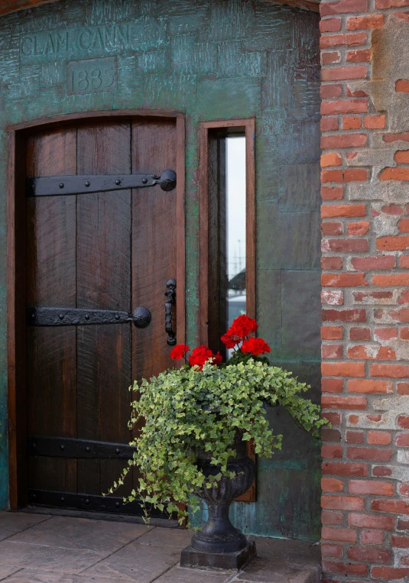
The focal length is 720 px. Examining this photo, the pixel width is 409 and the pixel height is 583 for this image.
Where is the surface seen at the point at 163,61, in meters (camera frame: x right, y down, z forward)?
(-0.21, -1.18, 3.71)

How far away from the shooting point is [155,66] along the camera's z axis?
146 inches

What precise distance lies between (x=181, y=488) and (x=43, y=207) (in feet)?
6.09

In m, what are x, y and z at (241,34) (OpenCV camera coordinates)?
(0.18, -1.27, 3.58)

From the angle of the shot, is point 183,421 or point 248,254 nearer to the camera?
point 183,421

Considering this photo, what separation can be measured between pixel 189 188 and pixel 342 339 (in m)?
1.18

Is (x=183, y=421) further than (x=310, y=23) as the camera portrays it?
No

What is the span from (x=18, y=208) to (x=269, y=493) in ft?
6.62

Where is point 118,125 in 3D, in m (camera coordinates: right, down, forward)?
(-0.46, -0.88, 3.87)

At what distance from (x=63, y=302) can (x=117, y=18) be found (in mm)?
1543

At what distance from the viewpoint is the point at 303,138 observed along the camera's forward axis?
3.49 meters

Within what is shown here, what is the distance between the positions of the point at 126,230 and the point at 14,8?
137 centimetres

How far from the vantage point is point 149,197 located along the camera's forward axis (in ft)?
12.5

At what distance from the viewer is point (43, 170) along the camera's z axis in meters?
4.03

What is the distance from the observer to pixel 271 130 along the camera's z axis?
3529mm

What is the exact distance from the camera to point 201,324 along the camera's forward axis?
11.9ft

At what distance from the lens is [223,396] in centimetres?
289

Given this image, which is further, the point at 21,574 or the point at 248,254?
the point at 248,254

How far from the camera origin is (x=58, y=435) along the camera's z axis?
4.01m

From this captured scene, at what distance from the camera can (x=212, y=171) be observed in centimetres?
368

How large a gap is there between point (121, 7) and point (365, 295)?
2.06 metres
